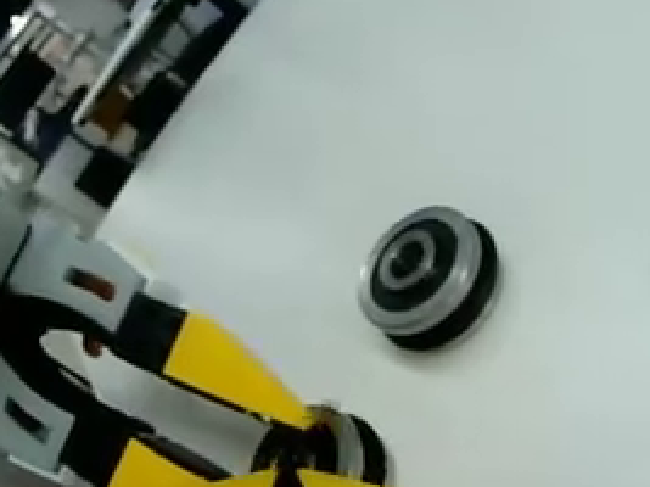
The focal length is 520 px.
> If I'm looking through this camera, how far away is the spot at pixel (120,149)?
3.577 m
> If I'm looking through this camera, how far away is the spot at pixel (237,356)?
0.137 m
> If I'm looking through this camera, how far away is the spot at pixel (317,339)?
0.190 m
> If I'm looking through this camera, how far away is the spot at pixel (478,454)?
0.120 m
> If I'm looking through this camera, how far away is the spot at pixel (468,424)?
0.127 m
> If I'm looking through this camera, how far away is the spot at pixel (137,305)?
0.147 m
